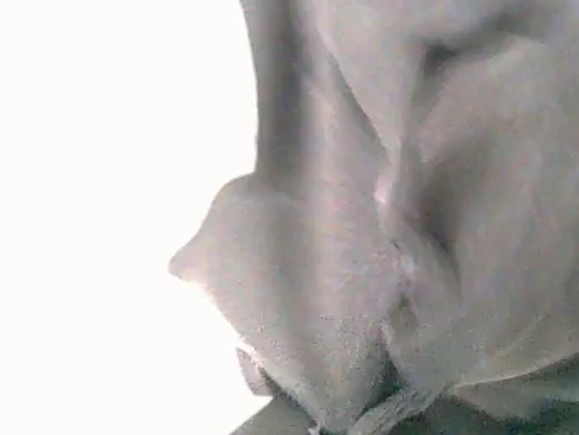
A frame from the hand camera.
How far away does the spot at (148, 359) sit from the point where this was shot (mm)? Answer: ~571 mm
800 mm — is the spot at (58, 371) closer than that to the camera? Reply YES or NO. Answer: YES
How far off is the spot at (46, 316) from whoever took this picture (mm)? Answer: ~639 mm
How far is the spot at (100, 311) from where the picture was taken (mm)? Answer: ~606 mm
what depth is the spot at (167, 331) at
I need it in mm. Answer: ~566 mm
